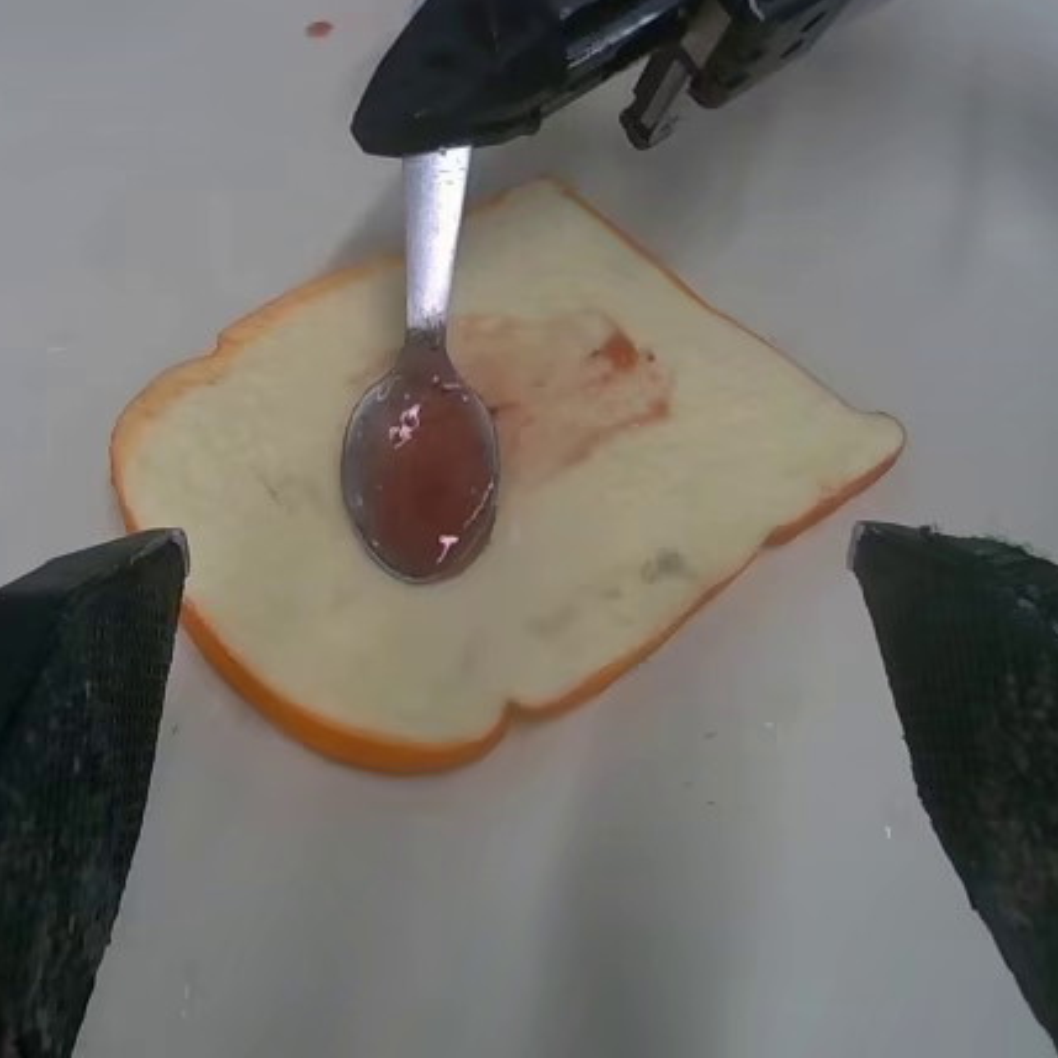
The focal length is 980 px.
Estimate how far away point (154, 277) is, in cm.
23.3
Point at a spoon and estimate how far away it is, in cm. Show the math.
Position in the image: (422, 430)
Opposite edges: (420, 156), (420, 583)
Size in the image = 583 - 156 = 427 px
Physical size ≈ 8.3 cm
Depth = focal length · physical size / size in the image = 980 · 8.3 / 427 = 19.0 cm
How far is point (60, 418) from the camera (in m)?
0.205
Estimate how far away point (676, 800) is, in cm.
16.5
